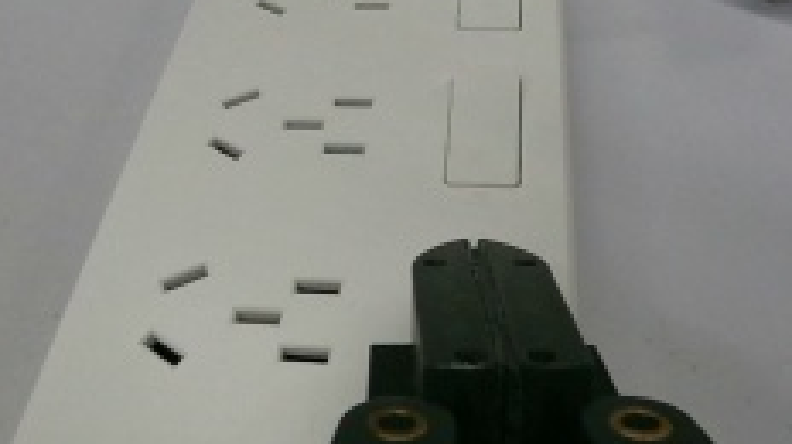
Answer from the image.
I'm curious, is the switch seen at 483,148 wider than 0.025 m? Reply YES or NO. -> NO
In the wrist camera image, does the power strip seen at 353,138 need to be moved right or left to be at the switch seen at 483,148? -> right
